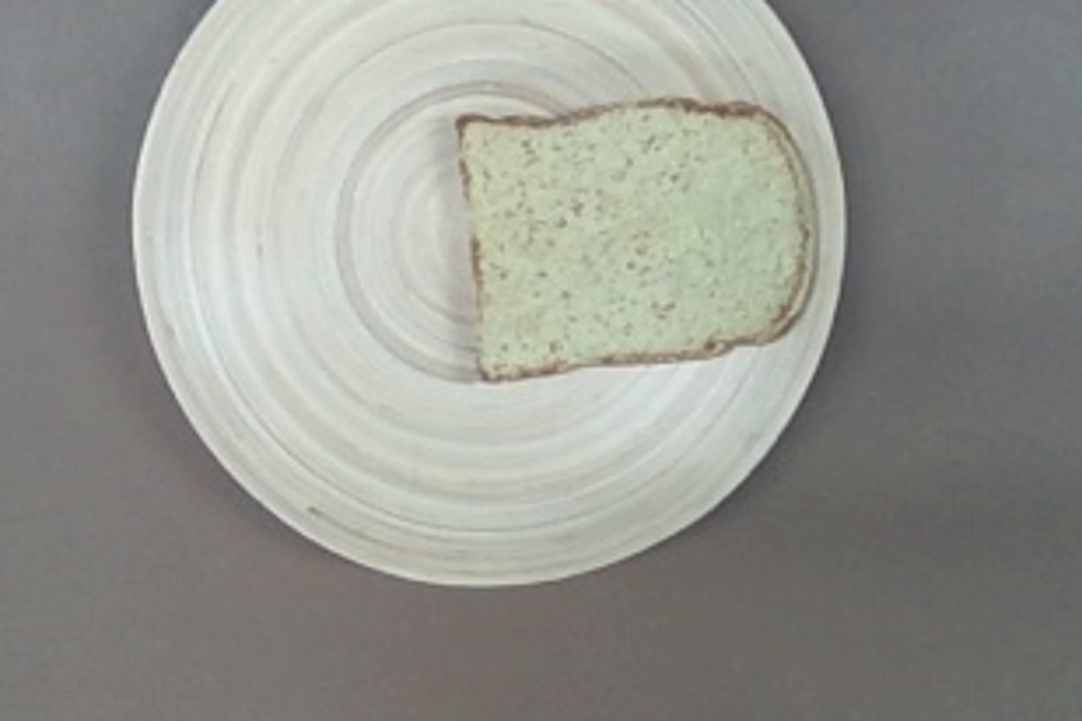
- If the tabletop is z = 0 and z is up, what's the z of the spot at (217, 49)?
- approx. 3.2 centimeters
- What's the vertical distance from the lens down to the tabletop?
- approx. 62.2 centimeters
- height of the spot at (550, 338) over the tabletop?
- approx. 3.1 centimeters
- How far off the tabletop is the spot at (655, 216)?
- approx. 3.9 centimeters
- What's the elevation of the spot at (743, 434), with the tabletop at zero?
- approx. 3.9 centimeters
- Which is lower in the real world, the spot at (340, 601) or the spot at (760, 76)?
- the spot at (340, 601)
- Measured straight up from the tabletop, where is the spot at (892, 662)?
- approx. 0.0 centimeters
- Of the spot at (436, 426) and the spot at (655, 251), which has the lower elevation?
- the spot at (436, 426)
